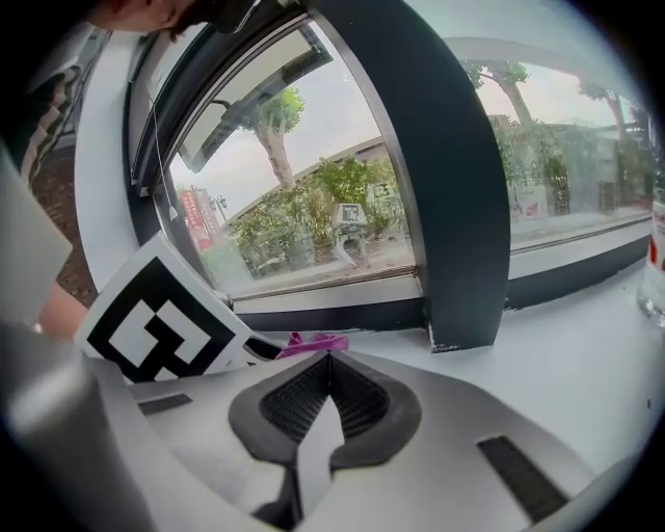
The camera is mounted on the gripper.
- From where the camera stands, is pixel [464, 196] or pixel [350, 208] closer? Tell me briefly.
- Pixel [464, 196] is closest.
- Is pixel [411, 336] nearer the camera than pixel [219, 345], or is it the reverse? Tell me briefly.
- Pixel [219, 345], by the look of it.
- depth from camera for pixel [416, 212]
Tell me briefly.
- 4.5 inches from the camera.
